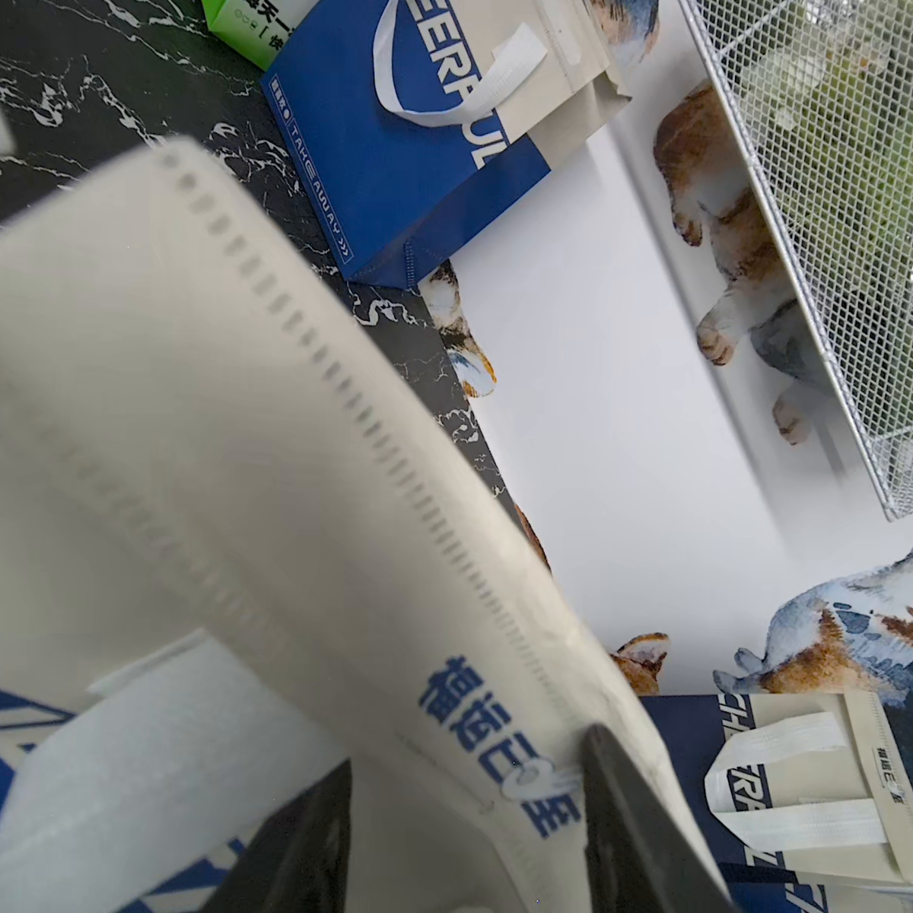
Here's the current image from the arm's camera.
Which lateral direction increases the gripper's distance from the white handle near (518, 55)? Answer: left
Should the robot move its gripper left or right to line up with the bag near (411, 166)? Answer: left
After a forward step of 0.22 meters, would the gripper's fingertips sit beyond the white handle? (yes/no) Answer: no
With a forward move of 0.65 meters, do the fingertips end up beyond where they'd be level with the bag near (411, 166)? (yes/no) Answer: yes
